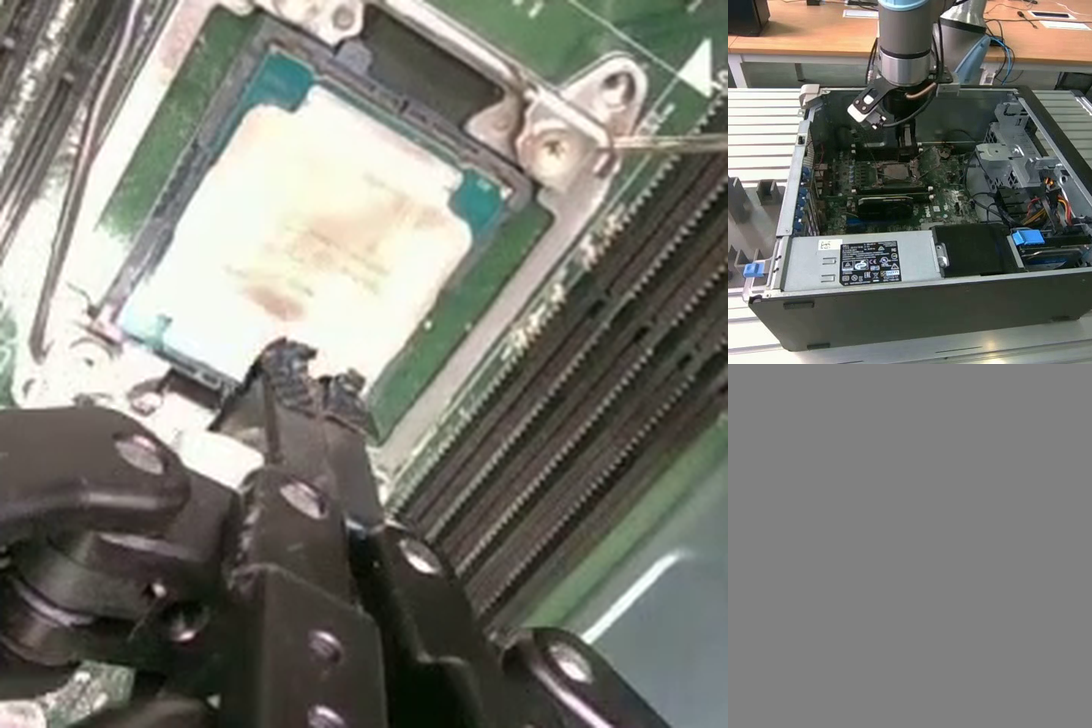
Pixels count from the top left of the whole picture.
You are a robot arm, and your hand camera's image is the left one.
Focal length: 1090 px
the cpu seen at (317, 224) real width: 4.3 centimetres.
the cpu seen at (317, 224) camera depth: 17.3 centimetres.
